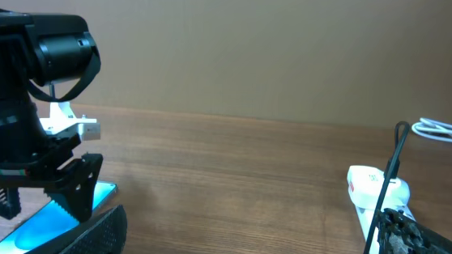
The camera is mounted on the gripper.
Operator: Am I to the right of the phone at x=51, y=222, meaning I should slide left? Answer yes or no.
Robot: Yes.
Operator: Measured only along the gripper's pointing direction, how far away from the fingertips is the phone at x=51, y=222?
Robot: 16.9 centimetres forward.
